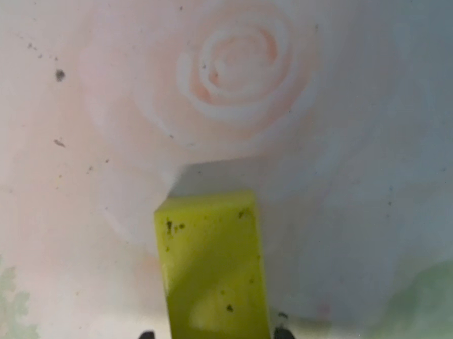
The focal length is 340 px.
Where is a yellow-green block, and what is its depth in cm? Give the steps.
Position in the image: (211, 257)
Opposite edges: (171, 326), (268, 315)
Apparent size = √((268 - 171)² + (326 - 315)²) = 98 px
Real size ≈ 2.5 cm
Distance = focal length × real size / apparent size = 340 × 2.5 / 98 = 8.7 cm
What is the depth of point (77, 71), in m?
0.11
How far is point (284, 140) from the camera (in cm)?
10.2
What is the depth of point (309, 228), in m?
0.10
